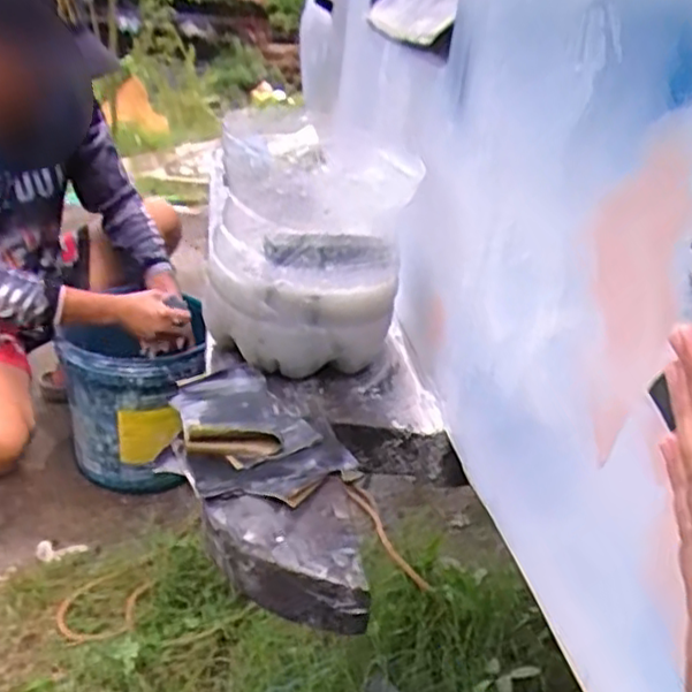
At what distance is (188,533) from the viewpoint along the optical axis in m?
1.332

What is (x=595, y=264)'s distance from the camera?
41.5 centimetres

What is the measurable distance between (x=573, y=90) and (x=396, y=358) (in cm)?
33.3

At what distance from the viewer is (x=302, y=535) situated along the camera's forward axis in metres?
0.483

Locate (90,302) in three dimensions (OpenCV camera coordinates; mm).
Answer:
(-462, -79, 1382)

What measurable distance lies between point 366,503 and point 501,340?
109.9 centimetres

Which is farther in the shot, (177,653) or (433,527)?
(433,527)

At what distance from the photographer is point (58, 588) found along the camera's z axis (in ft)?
4.219

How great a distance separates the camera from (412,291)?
70.4cm

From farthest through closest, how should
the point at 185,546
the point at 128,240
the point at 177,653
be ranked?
the point at 128,240 > the point at 185,546 > the point at 177,653

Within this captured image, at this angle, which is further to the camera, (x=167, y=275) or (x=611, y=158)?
(x=167, y=275)

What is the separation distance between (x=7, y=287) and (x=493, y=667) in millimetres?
970

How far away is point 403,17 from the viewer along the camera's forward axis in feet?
2.808

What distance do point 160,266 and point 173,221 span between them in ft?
0.936

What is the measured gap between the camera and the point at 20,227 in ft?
4.584

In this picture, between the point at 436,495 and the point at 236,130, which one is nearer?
the point at 236,130

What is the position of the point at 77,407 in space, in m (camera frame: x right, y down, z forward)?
(-0.521, 0.119, 1.485)

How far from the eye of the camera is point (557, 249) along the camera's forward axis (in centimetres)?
45.4

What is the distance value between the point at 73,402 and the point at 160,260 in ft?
1.102

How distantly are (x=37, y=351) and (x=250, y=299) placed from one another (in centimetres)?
136.3

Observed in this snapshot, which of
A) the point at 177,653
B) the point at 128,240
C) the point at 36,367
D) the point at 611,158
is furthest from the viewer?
the point at 36,367

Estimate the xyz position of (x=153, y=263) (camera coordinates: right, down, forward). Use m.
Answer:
(-0.403, -0.174, 1.603)

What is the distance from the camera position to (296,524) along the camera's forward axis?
492mm
